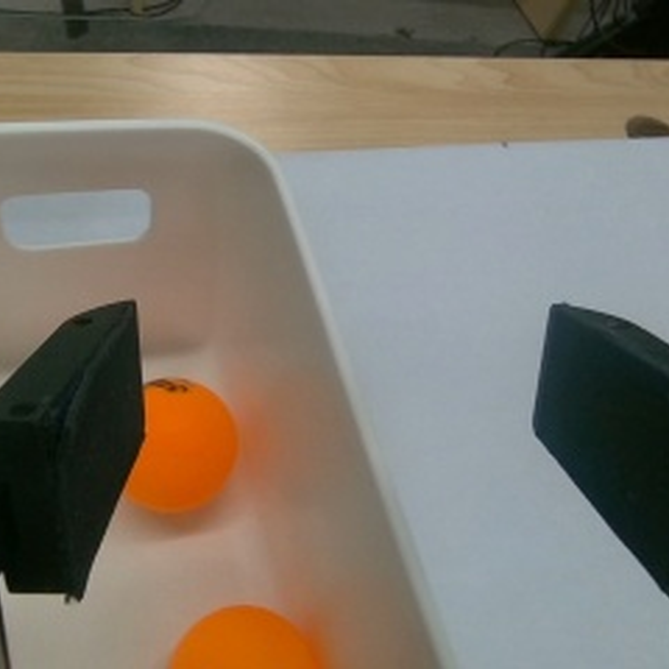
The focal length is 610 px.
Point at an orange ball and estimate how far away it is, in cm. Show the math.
Location: (182, 466)
Edges: (173, 511), (198, 385)
Apparent size = sqrt((198 - 173)**2 + (511 - 385)**2) = 128 px
Physical size ~ 3.8 cm
Depth = focal length * physical size / apparent size = 610 * 3.8 / 128 = 18.1 cm
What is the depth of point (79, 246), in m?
0.181
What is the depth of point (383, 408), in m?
0.239
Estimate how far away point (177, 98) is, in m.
0.335
